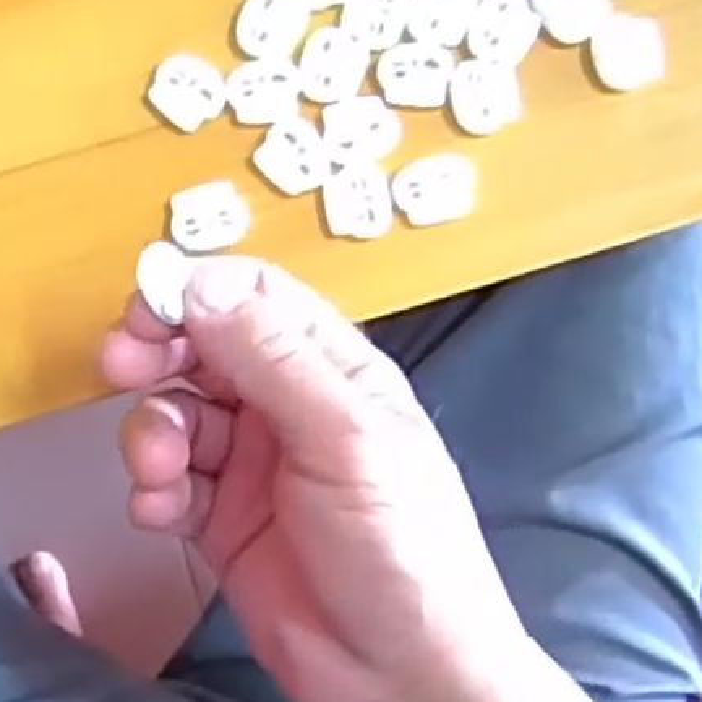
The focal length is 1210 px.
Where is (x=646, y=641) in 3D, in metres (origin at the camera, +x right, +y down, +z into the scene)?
(0.102, 0.100, 0.434)

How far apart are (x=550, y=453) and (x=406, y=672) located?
14.4cm

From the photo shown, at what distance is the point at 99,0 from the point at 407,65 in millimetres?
98

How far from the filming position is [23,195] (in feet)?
1.184

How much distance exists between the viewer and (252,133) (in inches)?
14.29

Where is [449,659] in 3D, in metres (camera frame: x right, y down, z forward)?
(0.023, 0.073, 0.293)

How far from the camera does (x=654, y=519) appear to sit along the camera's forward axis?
0.430m

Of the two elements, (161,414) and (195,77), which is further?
(195,77)

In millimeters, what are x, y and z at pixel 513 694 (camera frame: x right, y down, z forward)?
(39, 83, 302)

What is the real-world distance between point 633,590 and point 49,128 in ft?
0.826

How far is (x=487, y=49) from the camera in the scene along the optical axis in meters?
0.368

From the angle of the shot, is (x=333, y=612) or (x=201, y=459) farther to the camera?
(x=201, y=459)

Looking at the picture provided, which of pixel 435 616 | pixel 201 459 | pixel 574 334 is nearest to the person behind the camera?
pixel 435 616

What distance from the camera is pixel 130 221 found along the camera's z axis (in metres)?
0.360

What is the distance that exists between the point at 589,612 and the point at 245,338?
19.5cm

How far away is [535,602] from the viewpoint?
425 millimetres

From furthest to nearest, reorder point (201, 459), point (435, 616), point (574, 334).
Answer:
point (574, 334) > point (201, 459) > point (435, 616)

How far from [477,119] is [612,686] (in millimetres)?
201

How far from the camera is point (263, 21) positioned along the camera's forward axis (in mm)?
364

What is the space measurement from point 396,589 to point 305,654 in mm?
36

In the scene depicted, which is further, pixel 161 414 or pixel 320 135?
pixel 320 135

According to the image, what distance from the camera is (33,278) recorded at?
35.8cm

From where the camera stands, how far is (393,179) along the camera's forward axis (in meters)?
0.364
